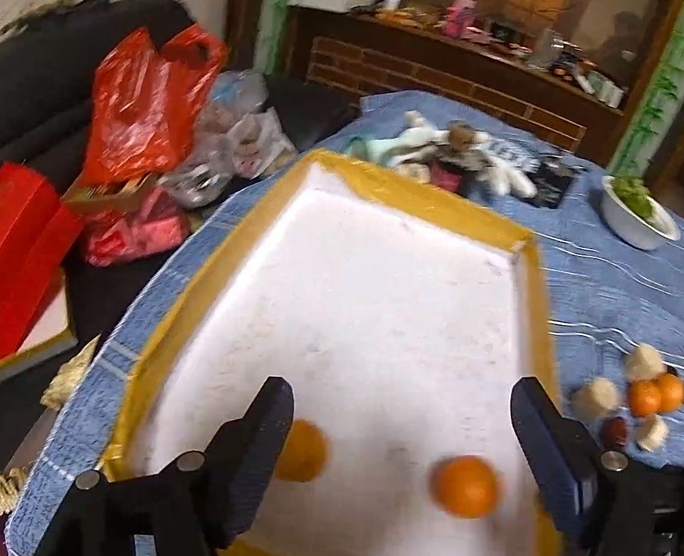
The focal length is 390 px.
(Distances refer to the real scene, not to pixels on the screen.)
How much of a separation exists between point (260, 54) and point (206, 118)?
79.8 centimetres

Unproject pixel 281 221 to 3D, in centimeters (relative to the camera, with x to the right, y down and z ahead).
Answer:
(-5.2, -4.8, 32.6)

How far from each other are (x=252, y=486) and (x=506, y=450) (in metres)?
0.193

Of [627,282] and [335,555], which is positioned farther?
[627,282]

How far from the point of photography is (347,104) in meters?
1.156

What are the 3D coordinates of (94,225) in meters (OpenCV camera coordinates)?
(-0.480, -0.098, 0.627)

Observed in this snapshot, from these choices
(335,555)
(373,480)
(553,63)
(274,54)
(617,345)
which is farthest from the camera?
(274,54)

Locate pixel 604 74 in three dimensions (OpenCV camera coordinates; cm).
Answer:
(85.5, -70.6, 94.6)

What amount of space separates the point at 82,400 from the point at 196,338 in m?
0.086

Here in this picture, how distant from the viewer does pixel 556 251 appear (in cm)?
38.0

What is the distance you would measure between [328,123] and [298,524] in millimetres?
1071

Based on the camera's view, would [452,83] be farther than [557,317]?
Yes

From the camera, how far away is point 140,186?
646mm

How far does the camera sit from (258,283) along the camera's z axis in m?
0.277

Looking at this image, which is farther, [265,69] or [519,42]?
[265,69]

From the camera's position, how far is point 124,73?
0.605 m

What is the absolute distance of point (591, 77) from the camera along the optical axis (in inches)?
37.28

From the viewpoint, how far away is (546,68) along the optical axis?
38.72 inches

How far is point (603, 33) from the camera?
0.894 m

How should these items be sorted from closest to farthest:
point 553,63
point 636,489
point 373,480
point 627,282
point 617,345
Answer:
point 636,489, point 373,480, point 617,345, point 627,282, point 553,63

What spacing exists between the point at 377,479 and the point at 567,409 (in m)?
0.157

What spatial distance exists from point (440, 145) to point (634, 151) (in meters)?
1.234

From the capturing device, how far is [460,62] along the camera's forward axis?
102.6 cm
